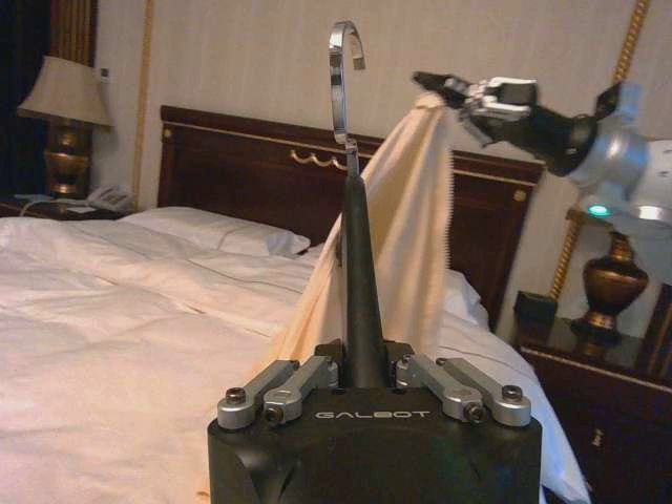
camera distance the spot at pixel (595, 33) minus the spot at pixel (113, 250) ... 34 cm
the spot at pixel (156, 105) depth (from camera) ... 236 cm
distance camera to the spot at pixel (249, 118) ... 212 cm
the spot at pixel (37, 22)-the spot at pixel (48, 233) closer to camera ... the spot at pixel (48, 233)
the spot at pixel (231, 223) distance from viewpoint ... 208 cm
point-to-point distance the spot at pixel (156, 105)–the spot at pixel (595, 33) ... 219 cm
